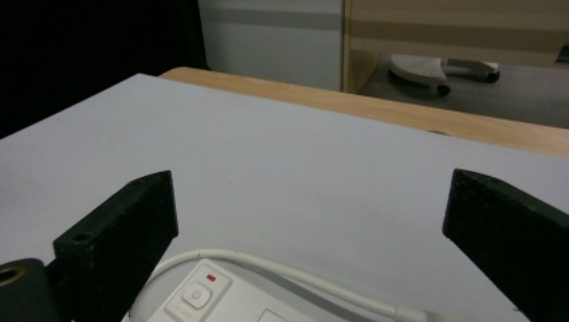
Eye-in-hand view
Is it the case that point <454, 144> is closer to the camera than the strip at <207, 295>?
no
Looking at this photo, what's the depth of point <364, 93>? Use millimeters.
Depth: 1667 millimeters.
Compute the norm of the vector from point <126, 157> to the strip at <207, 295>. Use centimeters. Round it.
Approximately 24 centimeters.
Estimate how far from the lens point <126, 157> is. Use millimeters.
It's 361 millimeters away.
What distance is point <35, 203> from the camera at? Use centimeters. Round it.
It's roughly 31 centimeters from the lens.
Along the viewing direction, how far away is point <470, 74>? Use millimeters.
1731 millimeters or so.
